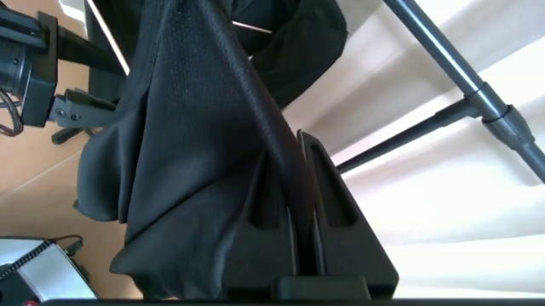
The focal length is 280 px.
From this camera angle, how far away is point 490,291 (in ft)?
2.403

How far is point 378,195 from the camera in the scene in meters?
0.805

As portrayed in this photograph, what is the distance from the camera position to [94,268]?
0.981m

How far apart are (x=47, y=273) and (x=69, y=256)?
0.200 ft

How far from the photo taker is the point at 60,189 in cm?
100.4

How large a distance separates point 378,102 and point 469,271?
0.558 metres

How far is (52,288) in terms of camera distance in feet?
2.436

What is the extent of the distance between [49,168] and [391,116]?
117.2 centimetres

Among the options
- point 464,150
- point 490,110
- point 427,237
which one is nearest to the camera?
point 490,110

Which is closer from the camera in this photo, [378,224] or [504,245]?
[504,245]

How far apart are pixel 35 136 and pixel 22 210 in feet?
0.906

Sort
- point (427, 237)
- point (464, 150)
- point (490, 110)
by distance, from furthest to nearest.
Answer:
1. point (427, 237)
2. point (464, 150)
3. point (490, 110)

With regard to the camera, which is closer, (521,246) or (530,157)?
(530,157)

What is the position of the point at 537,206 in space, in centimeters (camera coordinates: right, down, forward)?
(53.6, 10.6, 54.0)

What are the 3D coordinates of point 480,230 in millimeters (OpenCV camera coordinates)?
(510, 186, 654)

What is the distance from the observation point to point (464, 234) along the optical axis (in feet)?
2.267

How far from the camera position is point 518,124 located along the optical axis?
405 millimetres

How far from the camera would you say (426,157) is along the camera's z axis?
0.639 m

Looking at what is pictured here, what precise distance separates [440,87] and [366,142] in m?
0.235

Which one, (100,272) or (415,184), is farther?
(100,272)

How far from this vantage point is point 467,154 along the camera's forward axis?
0.568 metres

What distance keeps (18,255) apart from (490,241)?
3.957ft

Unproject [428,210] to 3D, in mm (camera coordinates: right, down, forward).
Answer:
(419, 149, 717)
